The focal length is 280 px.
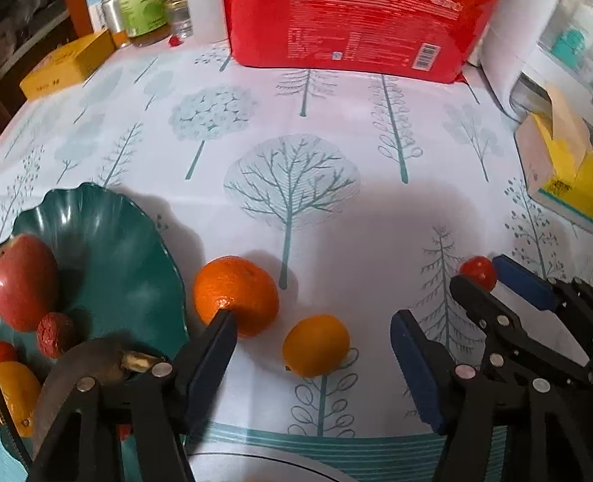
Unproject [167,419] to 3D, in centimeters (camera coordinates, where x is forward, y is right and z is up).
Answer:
(5.7, -3.4, -4.6)

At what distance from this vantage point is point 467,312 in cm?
13.7

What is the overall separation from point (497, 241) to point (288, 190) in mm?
174

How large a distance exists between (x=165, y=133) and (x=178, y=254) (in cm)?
12.4

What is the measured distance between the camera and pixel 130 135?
0.23 metres

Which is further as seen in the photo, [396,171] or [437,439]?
[396,171]

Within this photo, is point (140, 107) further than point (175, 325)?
Yes

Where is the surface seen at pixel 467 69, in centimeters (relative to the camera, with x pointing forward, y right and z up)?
(30.7, 25.3, 26.0)

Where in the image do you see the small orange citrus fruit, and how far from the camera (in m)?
[317, 346], 0.131 m

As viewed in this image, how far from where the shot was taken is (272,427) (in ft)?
0.44

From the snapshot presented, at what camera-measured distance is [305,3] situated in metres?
0.19

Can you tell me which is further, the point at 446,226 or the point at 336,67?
the point at 336,67

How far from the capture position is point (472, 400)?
0.06 meters

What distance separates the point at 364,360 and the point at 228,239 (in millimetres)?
115

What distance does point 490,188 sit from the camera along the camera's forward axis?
21.0cm

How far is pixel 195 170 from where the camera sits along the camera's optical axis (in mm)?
207

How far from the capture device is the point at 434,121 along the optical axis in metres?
0.24

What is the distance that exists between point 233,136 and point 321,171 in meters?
0.08
